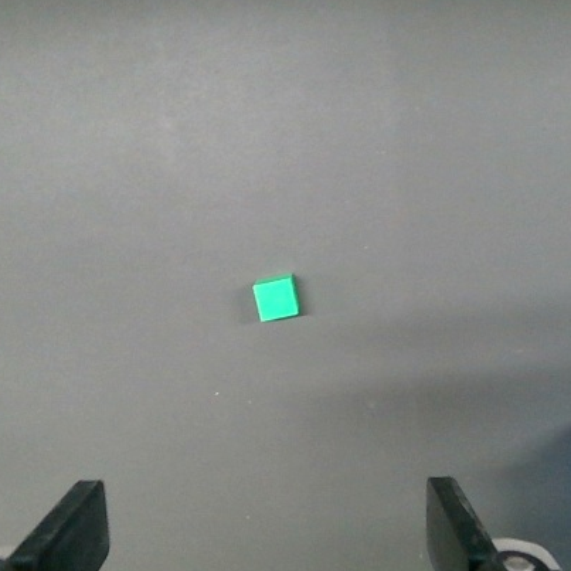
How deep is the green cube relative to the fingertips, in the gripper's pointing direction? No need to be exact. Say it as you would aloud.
three hundred fifty-six millimetres

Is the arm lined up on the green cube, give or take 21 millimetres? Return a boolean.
false

